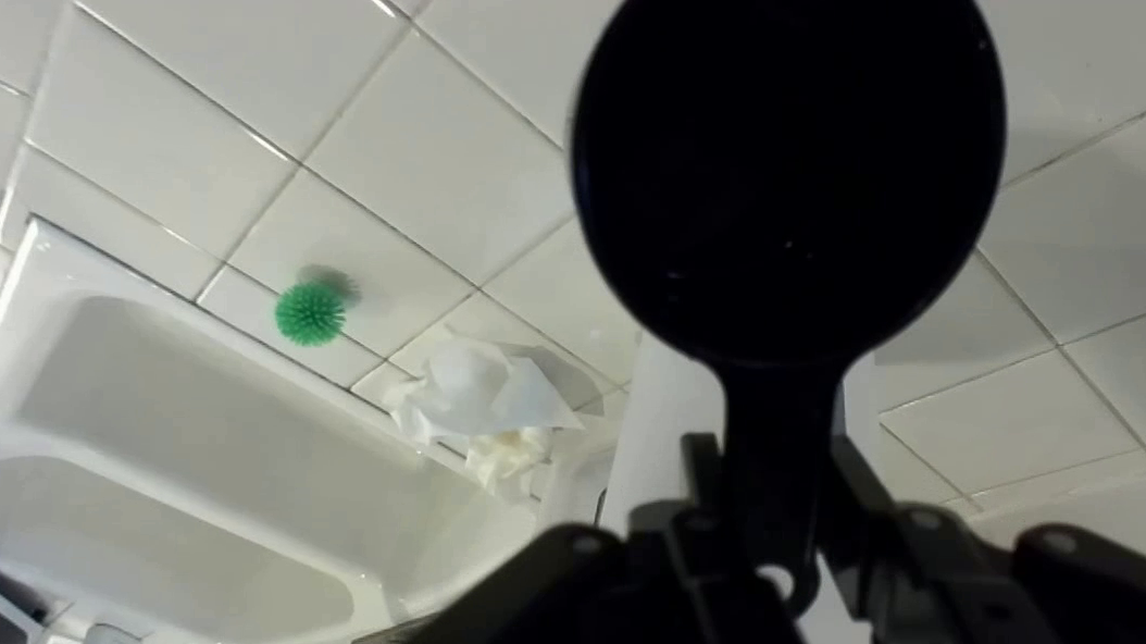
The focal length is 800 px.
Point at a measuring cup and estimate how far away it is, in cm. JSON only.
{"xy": [787, 185], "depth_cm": 14.9}
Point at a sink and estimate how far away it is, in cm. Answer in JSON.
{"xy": [181, 393], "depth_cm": 74.8}
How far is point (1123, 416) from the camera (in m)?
0.46
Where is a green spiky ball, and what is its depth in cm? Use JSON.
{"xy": [311, 313], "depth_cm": 45.6}
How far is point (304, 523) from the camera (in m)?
0.85
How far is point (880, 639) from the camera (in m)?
0.13
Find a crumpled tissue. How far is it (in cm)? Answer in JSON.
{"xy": [478, 385], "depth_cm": 48.6}
